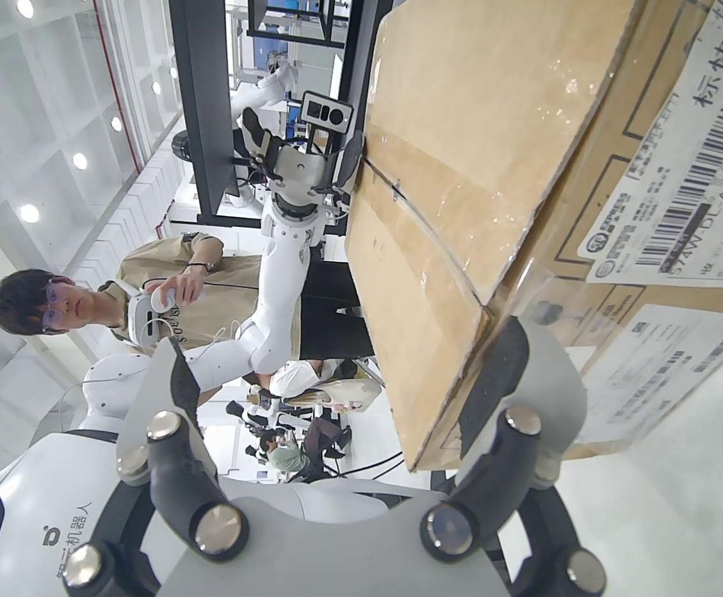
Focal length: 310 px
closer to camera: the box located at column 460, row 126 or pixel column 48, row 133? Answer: the box located at column 460, row 126
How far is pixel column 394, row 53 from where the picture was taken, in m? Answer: roughly 0.241m
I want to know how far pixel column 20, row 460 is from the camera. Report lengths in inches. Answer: roughly 14.1in
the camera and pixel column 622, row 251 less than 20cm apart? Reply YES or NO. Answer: YES
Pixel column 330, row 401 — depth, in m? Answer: roughly 1.712m
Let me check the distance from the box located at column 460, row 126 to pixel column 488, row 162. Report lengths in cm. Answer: roughly 3.3cm
